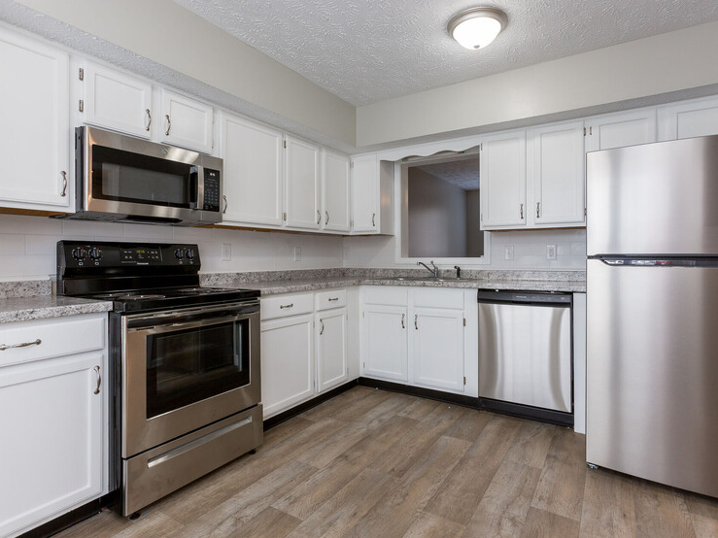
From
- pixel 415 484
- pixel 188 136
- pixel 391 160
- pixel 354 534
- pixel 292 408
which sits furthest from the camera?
pixel 391 160

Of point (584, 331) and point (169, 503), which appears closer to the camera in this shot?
point (169, 503)

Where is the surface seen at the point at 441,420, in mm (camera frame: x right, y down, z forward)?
(569, 1035, 2857)

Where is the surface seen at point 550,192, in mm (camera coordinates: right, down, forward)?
(1398, -557, 2991)

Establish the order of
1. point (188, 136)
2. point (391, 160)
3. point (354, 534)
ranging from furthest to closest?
1. point (391, 160)
2. point (188, 136)
3. point (354, 534)

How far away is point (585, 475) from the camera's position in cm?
211

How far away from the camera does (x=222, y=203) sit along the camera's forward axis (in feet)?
8.56

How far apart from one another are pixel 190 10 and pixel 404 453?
8.88ft

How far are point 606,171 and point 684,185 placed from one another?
32 centimetres

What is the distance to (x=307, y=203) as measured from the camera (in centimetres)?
337

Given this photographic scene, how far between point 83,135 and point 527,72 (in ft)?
8.99

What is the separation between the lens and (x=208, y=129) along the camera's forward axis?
256 centimetres

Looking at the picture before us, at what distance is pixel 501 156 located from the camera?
3195 mm

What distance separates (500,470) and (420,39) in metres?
2.50

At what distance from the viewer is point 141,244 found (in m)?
2.46

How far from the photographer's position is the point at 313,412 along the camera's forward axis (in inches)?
119

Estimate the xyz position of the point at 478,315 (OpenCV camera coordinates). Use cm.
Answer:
(86, 33, 297)

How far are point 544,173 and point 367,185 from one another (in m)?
1.54

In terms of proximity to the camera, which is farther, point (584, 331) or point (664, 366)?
point (584, 331)

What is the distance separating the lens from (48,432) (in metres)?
1.66

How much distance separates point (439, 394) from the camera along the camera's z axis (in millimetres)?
3208

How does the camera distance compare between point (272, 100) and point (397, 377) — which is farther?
point (397, 377)

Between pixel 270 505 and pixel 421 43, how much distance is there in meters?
2.67
